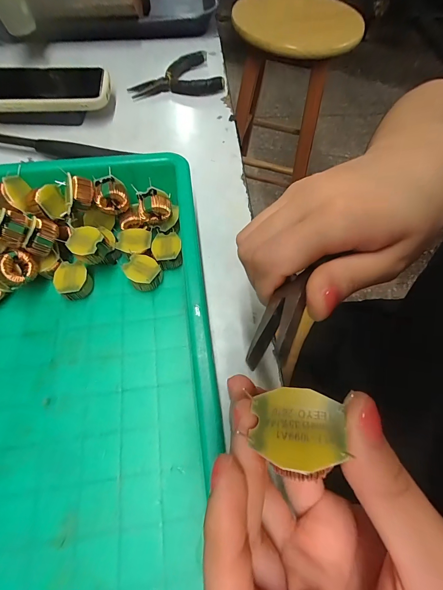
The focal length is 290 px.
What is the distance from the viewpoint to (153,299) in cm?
25.3

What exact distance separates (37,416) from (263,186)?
4.251 feet

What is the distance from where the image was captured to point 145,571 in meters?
0.168

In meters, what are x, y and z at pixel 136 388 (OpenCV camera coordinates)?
(-0.064, 0.071, 0.217)

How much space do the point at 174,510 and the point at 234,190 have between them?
288mm

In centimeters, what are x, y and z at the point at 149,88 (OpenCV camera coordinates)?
(-9.7, -27.9, 39.0)

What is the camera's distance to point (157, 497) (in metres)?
0.184

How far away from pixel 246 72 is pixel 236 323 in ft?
2.567

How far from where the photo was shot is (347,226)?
4.92 inches

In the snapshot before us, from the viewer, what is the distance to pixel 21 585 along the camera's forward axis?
164 millimetres

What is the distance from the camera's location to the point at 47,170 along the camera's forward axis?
0.790 feet

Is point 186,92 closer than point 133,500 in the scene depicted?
No

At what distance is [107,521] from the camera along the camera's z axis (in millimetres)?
178

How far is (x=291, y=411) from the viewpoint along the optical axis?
0.097 meters

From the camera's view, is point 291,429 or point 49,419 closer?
point 291,429

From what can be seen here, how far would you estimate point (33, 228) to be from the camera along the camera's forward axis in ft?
0.718

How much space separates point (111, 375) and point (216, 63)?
1.588 feet

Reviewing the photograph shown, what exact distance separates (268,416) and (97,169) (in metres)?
0.241

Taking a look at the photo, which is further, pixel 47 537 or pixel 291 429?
pixel 47 537

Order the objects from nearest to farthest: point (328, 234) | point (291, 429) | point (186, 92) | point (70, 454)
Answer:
point (291, 429) → point (328, 234) → point (70, 454) → point (186, 92)

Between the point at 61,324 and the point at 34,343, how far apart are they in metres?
0.024

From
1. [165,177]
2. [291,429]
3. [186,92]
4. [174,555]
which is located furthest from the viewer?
[186,92]

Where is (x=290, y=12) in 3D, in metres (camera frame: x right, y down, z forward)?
(0.161, -0.661, 0.673)
